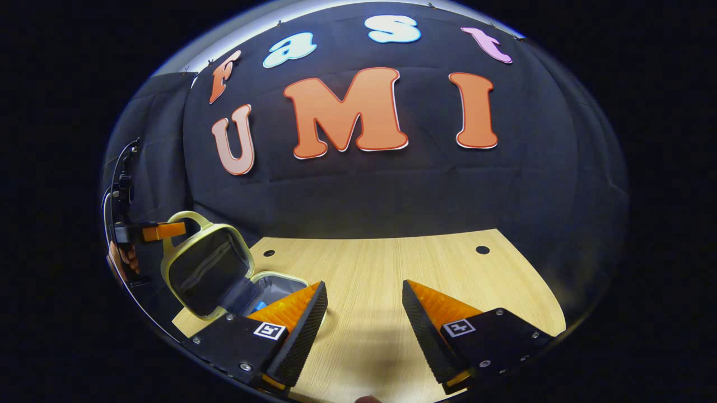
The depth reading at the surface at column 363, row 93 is forty centimetres.
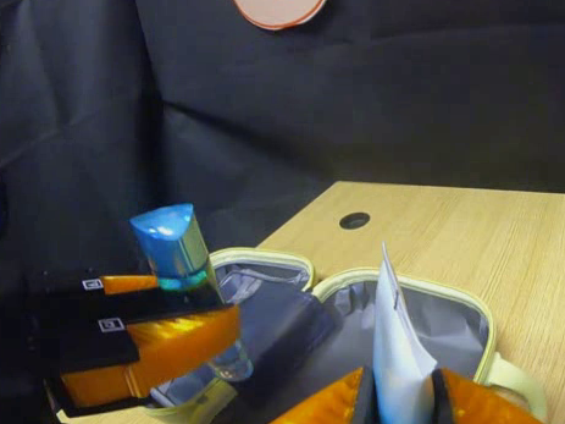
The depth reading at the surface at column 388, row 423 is twelve centimetres.
